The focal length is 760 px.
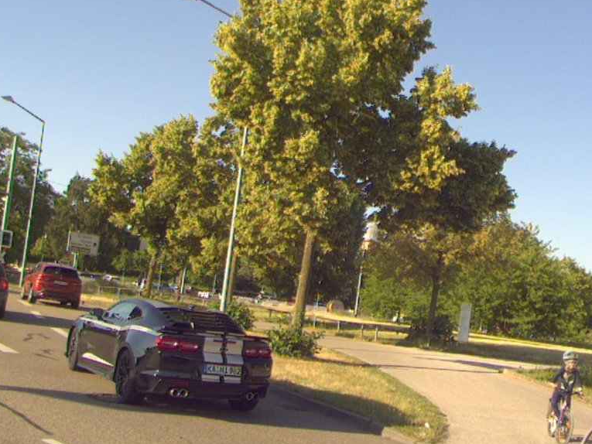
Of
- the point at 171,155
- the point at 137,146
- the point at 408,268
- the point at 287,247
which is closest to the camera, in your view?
the point at 287,247

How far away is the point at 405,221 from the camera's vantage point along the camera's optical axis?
20567mm

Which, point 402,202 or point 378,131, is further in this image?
point 378,131

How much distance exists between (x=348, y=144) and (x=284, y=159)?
11.1ft

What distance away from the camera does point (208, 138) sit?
95.0ft

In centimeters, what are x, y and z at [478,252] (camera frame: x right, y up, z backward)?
(785, -125, -3214)

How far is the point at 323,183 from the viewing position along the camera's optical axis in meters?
18.1

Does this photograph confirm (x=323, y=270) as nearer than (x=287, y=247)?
No

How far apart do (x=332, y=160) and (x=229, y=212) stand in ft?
33.8

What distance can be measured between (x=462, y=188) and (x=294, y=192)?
4263mm

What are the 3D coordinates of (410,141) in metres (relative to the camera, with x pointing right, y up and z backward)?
(2.69, 1.77, -17.73)

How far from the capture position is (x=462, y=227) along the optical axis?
18.6 meters

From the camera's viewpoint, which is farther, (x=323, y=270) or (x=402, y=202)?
(x=323, y=270)

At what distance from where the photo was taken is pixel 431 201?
1785 centimetres

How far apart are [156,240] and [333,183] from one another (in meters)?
21.0

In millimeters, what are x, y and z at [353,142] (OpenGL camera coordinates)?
(1530, 1949, -19875)

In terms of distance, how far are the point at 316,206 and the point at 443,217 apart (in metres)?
3.38

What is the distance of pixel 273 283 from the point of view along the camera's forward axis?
4203 centimetres

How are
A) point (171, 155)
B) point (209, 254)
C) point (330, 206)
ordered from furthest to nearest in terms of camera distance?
point (209, 254)
point (171, 155)
point (330, 206)

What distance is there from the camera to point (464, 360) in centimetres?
2653

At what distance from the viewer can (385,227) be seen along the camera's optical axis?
2105 cm

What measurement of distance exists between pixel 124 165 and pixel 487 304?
114 ft

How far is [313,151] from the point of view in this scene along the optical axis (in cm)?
1659
